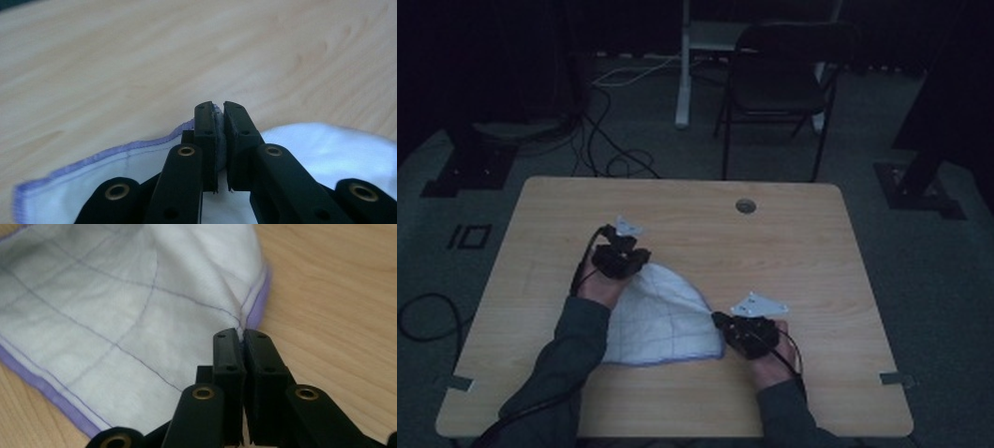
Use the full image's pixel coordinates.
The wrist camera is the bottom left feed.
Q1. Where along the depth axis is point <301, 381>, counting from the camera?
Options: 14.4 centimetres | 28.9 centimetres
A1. 14.4 centimetres

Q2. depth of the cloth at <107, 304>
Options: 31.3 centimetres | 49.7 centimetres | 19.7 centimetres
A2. 19.7 centimetres

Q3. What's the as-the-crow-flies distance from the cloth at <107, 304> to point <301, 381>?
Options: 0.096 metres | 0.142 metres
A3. 0.142 metres

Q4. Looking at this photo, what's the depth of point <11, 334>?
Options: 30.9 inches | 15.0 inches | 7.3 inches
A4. 7.3 inches

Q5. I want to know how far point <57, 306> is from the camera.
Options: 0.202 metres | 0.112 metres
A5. 0.202 metres

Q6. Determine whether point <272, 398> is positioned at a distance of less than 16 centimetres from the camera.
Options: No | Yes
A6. Yes

